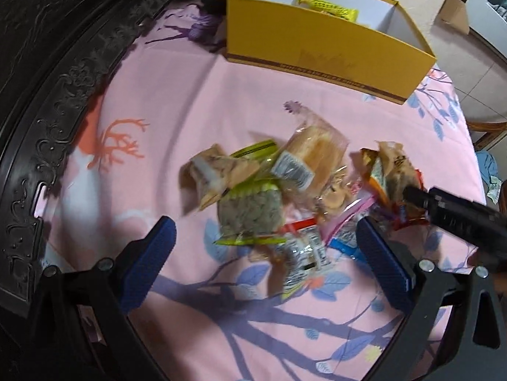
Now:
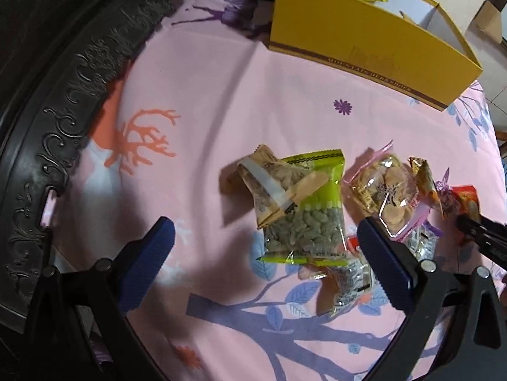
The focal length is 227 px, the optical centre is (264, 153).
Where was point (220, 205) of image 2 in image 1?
[180, 197]
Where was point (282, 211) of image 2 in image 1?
[219, 195]
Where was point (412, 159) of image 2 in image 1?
[364, 150]
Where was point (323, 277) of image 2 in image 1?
[269, 257]
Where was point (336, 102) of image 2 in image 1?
[287, 103]
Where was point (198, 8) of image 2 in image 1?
[169, 27]
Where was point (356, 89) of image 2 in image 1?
[308, 90]
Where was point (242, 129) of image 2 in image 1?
[199, 132]
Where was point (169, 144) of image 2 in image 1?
[139, 147]
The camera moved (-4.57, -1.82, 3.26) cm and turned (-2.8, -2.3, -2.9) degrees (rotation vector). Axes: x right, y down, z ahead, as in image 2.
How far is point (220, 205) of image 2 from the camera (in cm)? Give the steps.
Match in image 1: (180, 197)
Lens distortion: too large to triangulate
Depth ≈ 21.4 cm
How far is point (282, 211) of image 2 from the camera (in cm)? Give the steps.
Match in image 1: (219, 195)
Lens distortion: small
With the camera's turn undone = (219, 195) rotated by (2.8, 2.3, 2.9) degrees = (227, 181)
Disparity in x = 227 - 282 = -55 px
Pixels from centre = 227 - 264 = -37 px
Depth = (focal length · move right - pixels from centre · move ahead) / disparity = (227 · (-4.57) - (-37) · 3.26) / (-55) = (-1037.39 - (-120.62)) / (-55) = -916.77 / (-55) = 16.7 cm
